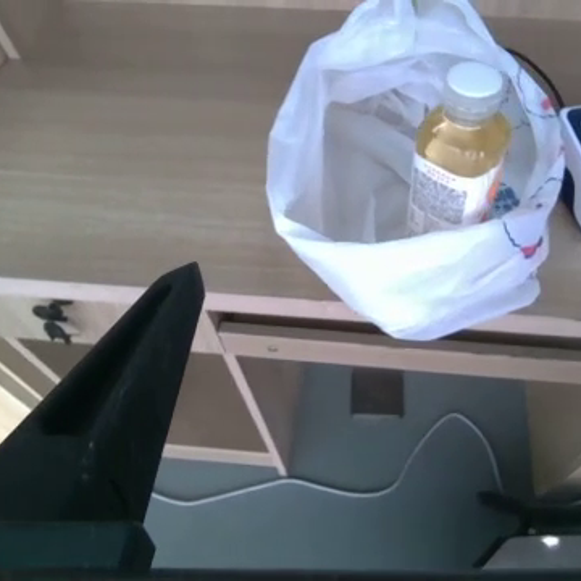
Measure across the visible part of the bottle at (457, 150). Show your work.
Real span ≈ 5.7 cm
Edges: (417, 144), (503, 157)
Apparent span = √((503 − 417)² + (157 − 144)²) = 87 px
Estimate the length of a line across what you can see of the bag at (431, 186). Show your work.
Real span ≈ 29.4 cm
Edges: (312, 44), (528, 303)
Apparent span = √((528 − 312)² + (303 − 44)²) = 337 px
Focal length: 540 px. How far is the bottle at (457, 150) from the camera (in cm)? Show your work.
Distance = focal length × real span / apparent span = 540 × 5.7 / 87 = 35.4 cm
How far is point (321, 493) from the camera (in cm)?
99.5
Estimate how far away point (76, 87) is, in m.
0.595
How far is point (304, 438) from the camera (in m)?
1.052
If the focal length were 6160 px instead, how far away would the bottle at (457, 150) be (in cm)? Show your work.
Distance = focal length × real span / apparent span = 6160 × 5.7 / 87 = 403.6 cm
